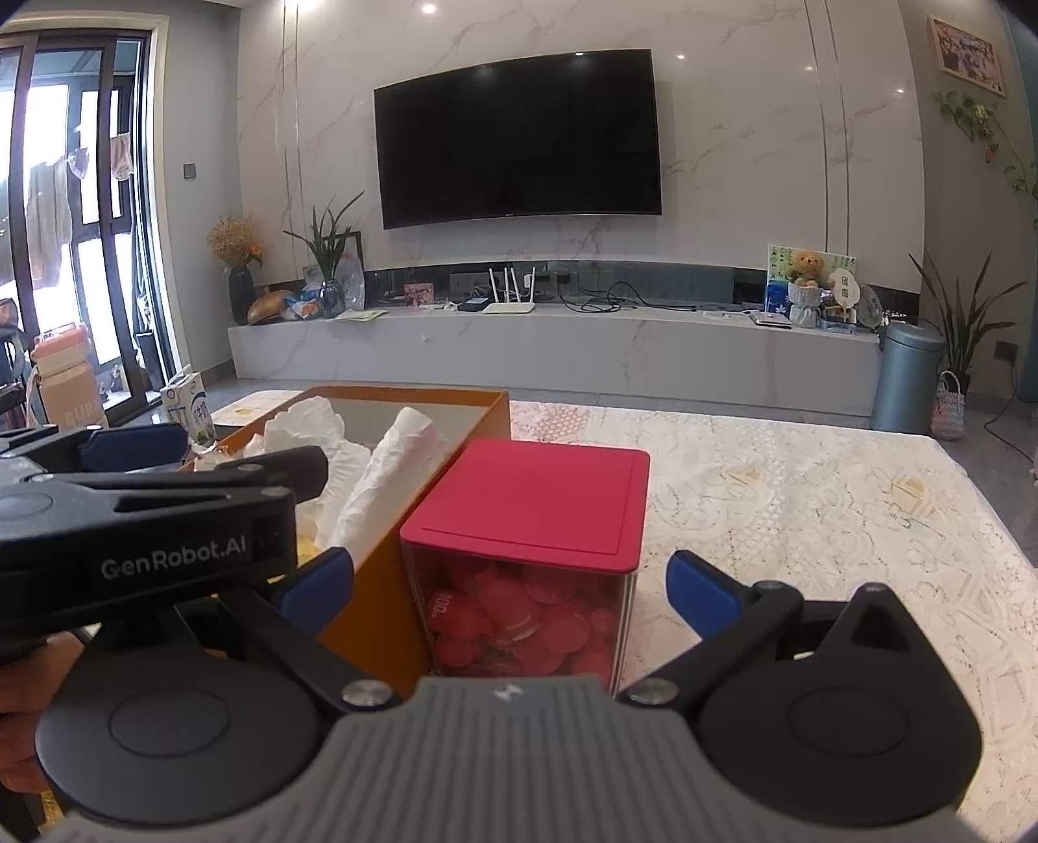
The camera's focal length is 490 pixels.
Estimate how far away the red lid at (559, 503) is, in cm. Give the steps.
True size ≈ 12.1 cm
Edges: (433, 488), (644, 514)
Size in pixels = √((644 − 433)² + (514 − 488)²) = 213 px
Distance = focal length × true size / size in pixels = 490 × 12.1 / 213 = 27.8 cm
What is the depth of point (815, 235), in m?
1.57
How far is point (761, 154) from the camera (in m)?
1.51
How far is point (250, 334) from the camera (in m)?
2.40
